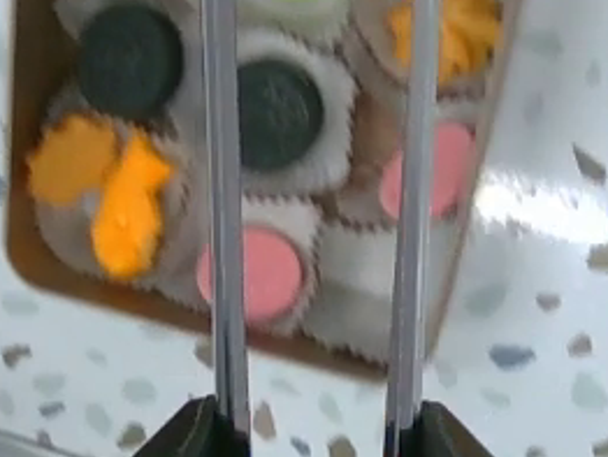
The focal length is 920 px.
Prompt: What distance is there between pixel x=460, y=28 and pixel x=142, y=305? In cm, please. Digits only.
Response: 17.2

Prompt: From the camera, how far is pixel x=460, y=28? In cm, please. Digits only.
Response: 34.0

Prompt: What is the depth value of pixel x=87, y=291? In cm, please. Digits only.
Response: 39.4

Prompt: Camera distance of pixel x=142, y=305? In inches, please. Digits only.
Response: 15.4

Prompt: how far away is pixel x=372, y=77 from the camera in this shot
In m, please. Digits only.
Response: 0.357

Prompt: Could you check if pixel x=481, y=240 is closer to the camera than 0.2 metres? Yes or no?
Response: no

